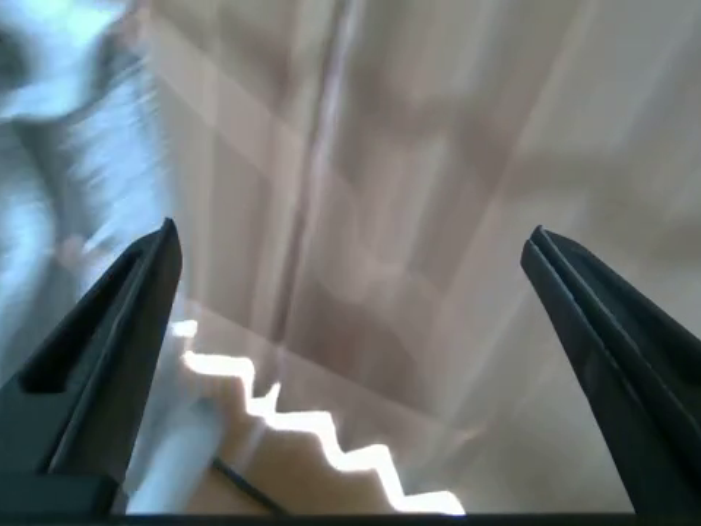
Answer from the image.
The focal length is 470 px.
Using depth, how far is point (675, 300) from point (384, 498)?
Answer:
roughly 67.9 centimeters
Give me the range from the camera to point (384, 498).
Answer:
roughly 99.3 centimeters
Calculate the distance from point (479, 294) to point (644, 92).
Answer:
roughly 33.3 centimeters
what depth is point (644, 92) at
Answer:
roughly 49.4 centimeters
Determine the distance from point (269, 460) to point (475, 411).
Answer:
roughly 44.9 centimeters
